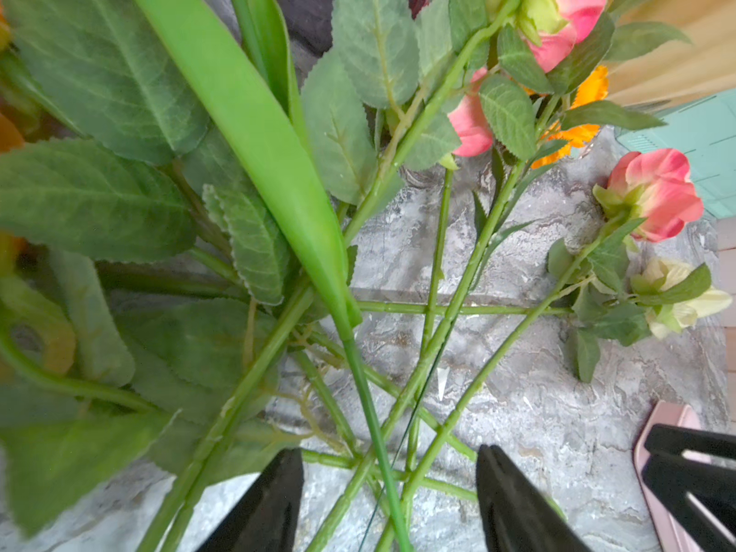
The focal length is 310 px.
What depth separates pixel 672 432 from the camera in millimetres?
154

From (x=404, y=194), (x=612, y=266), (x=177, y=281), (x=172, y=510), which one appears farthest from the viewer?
(x=612, y=266)

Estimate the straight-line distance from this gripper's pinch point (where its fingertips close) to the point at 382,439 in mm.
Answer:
33

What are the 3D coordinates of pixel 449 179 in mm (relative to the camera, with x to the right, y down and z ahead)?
(48, -52, 178)

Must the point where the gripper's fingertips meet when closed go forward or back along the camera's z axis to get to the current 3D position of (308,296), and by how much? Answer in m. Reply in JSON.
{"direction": "forward", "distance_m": 0.018}

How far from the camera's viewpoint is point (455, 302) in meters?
0.145

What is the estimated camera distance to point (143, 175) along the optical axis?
0.340 ft

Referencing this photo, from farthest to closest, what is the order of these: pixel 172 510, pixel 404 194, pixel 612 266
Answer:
pixel 612 266
pixel 404 194
pixel 172 510

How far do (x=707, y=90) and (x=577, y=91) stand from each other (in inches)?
3.21

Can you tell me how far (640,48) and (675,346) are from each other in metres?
0.347

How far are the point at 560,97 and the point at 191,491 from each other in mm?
256

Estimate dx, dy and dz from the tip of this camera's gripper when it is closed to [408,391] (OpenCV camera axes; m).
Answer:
(0.012, -0.003, 0.044)

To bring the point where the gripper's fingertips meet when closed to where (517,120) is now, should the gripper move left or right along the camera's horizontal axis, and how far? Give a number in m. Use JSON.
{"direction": "right", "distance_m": 0.071}

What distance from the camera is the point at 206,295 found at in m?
0.135

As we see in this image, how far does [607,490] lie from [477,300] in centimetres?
21.8

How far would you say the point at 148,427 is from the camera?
8.7 cm

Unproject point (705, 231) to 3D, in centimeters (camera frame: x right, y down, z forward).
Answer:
(50.3, -6.3, 42.6)

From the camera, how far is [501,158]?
0.179 metres

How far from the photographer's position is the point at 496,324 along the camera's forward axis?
0.211 meters

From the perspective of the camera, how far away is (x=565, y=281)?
0.222 metres

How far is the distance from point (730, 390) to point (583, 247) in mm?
441

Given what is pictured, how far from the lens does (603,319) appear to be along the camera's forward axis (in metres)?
0.248

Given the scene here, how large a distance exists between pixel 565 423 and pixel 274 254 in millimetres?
260

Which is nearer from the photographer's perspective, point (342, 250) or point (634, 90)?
point (342, 250)

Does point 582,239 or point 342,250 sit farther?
point 582,239

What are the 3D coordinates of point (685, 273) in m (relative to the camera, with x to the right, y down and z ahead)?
(0.309, -0.002, 0.279)

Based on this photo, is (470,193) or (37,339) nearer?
(37,339)
